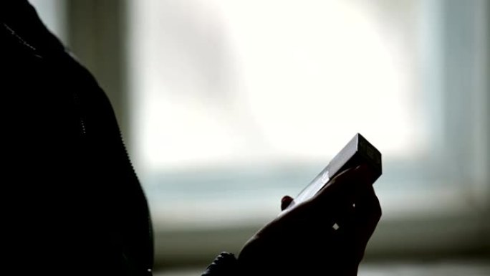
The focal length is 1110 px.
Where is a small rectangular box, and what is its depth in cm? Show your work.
Pixel: (342, 163)
Edges: (284, 210), (374, 147)
Apparent size = √((374 - 284)² + (210 - 147)²) = 110 px
Real size ≈ 7.5 cm
Distance = focal length · real size / apparent size = 1110 · 7.5 / 110 = 75.7 cm
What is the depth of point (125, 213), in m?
0.80
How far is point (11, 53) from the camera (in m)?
0.74
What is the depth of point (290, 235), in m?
0.73
